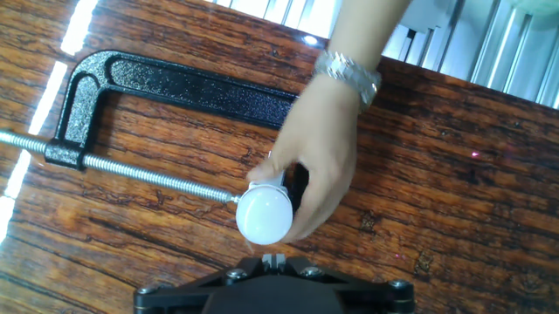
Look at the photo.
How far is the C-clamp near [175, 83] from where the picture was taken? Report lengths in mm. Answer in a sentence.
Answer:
From where the picture was taken, the C-clamp near [175, 83] is about 426 millimetres away.
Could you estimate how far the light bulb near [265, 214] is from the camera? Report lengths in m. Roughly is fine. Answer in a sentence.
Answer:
The light bulb near [265, 214] is at a depth of 0.33 metres.
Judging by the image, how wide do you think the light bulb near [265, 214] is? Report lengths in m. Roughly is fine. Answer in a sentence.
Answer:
The span of the light bulb near [265, 214] from edge to edge is 0.05 metres.
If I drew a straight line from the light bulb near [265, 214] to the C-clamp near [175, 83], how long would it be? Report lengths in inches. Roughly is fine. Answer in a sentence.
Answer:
The real-world distance between the light bulb near [265, 214] and the C-clamp near [175, 83] is approximately 7 inches.
